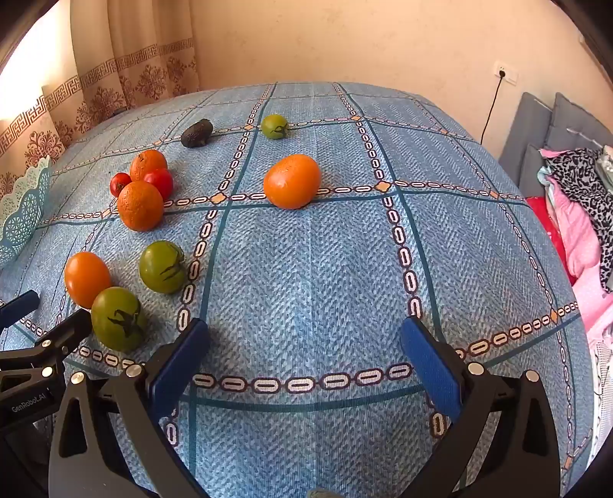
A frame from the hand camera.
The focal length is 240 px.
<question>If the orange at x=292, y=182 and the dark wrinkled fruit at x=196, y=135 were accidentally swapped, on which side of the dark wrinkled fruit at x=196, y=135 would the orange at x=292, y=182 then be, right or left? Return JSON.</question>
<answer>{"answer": "left"}</answer>
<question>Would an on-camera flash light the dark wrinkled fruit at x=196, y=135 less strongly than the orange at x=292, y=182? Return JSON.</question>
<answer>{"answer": "yes"}</answer>
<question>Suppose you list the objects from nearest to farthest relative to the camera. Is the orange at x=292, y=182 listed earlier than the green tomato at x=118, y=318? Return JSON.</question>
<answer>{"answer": "no"}</answer>
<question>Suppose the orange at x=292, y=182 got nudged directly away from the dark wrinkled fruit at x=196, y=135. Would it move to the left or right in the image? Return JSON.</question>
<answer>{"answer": "right"}</answer>
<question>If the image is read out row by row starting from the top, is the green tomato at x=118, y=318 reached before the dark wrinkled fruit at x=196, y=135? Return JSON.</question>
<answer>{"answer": "no"}</answer>
